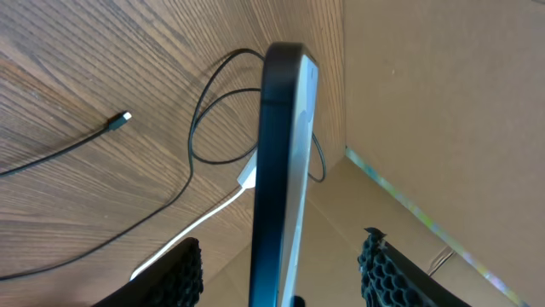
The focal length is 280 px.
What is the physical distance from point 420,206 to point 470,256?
0.19 meters

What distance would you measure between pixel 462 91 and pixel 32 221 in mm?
616

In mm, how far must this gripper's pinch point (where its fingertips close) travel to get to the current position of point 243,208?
659

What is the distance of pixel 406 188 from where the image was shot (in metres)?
0.81

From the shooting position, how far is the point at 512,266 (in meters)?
0.65

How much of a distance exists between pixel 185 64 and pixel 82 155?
0.17 metres

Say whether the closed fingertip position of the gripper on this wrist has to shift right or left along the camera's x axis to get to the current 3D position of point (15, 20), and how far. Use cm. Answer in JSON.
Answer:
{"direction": "left", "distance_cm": 20.5}

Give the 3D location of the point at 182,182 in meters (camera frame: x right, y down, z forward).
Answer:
(-0.164, 0.052, 0.500)

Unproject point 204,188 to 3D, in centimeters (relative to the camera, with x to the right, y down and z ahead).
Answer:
(-13.8, 6.8, 55.7)

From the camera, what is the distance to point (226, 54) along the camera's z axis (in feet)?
1.23

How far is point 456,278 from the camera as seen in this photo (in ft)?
2.66

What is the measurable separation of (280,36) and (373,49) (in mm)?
184

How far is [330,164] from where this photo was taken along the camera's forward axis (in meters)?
0.98

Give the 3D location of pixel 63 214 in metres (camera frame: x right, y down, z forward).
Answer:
(-0.287, 0.082, 0.374)

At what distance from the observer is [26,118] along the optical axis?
269 mm

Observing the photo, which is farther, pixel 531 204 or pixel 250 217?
pixel 250 217

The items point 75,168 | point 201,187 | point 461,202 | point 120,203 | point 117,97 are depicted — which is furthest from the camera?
point 461,202

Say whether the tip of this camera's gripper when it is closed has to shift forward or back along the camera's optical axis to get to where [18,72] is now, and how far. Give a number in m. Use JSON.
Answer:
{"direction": "forward", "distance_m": 0.147}

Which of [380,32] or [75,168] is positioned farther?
[380,32]

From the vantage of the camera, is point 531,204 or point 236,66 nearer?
point 236,66

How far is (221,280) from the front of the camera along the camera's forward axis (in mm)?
959

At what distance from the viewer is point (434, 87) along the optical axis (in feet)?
1.45

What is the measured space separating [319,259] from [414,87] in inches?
25.40

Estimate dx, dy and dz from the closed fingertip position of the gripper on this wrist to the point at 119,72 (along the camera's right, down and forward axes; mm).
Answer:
(-166, -123, 203)

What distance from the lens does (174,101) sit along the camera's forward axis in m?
0.37

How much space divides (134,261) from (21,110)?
15.94 inches

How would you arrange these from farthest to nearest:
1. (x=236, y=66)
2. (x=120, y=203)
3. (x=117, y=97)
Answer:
(x=120, y=203), (x=236, y=66), (x=117, y=97)
